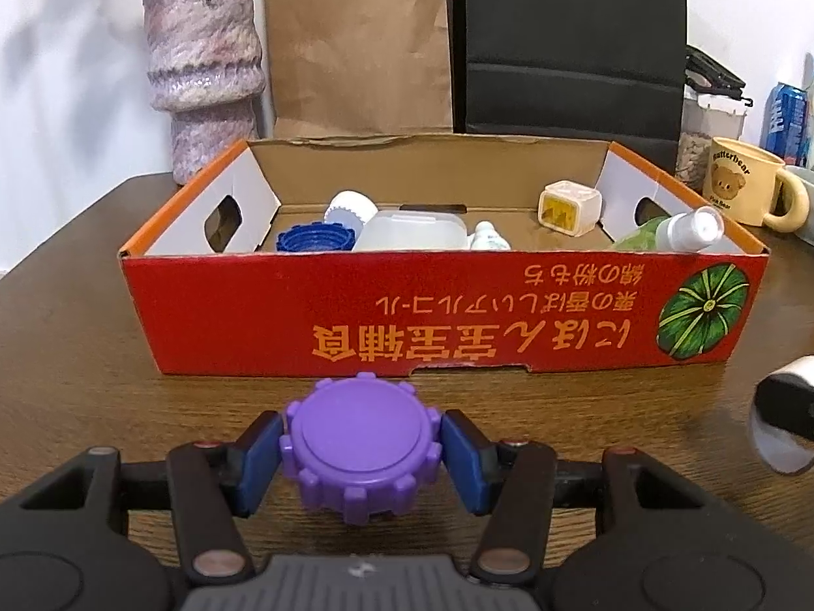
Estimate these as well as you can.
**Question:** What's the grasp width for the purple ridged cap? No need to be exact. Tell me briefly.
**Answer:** 48mm or so.

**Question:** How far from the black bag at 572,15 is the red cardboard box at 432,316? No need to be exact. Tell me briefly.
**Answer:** About 398mm apart.

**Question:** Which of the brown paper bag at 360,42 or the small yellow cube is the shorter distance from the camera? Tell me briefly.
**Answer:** It looks like the small yellow cube is nearer.

